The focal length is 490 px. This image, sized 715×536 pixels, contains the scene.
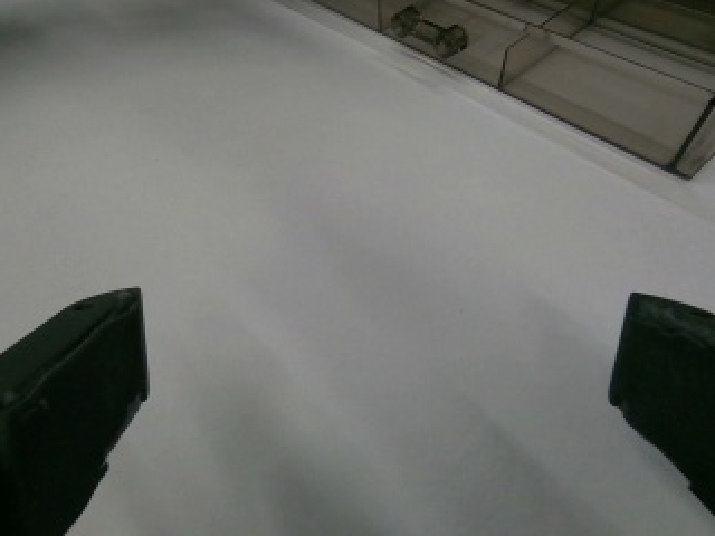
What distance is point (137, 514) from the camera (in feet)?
0.375

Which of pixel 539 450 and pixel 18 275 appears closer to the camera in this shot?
pixel 539 450

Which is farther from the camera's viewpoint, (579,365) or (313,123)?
(313,123)

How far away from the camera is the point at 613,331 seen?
0.138 metres

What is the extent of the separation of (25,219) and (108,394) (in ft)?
0.466

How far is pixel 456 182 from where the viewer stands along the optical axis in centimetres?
17.5

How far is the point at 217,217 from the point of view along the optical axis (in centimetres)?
17.1

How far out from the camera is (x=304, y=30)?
0.242 metres

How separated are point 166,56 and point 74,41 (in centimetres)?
6.2

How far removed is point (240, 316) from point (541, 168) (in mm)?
117

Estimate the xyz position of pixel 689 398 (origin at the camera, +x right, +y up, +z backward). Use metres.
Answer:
(0.045, -0.018, -0.069)

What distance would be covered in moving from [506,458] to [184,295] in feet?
0.339

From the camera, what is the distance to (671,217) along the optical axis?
161mm

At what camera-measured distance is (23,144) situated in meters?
0.203

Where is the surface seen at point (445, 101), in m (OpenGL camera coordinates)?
(0.036, 0.068, -0.202)

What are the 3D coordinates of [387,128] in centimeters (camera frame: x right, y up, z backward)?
(1.2, 5.5, -19.4)

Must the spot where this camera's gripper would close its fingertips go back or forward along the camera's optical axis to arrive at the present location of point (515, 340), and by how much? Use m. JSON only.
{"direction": "forward", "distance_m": 0.025}

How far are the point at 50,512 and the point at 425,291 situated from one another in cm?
11.0

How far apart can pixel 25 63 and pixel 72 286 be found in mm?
163

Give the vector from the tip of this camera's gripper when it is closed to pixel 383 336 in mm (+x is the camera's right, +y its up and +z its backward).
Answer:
(5, -13, -27)

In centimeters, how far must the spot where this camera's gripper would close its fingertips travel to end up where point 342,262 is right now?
4.5

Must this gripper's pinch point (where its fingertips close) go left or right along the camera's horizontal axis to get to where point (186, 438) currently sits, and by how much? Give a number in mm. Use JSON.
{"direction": "left", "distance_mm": 47}

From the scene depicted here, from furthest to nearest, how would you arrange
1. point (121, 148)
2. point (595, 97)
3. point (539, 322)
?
point (121, 148)
point (595, 97)
point (539, 322)

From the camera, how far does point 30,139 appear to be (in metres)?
0.204

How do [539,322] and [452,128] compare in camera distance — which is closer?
[539,322]

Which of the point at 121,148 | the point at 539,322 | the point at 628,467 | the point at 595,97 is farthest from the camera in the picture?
the point at 121,148

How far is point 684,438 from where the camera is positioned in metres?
0.071
